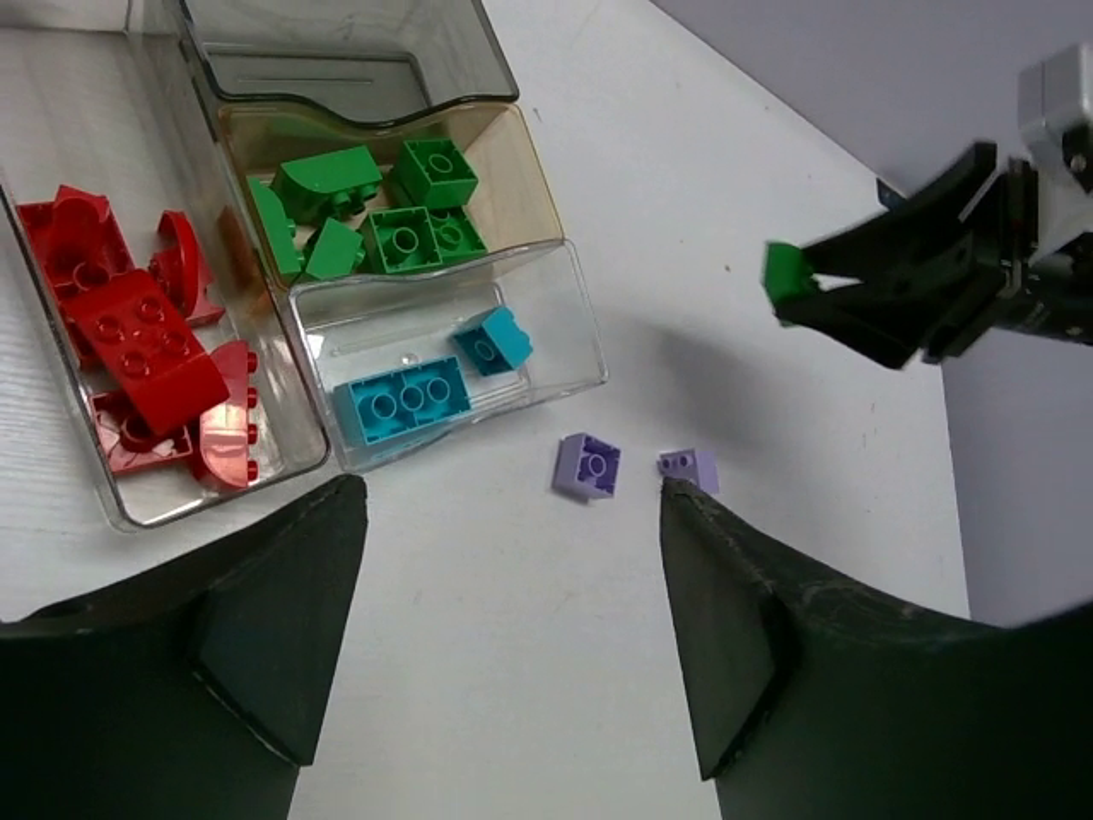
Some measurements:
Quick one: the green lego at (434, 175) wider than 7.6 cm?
no
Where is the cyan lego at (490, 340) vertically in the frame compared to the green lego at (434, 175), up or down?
down
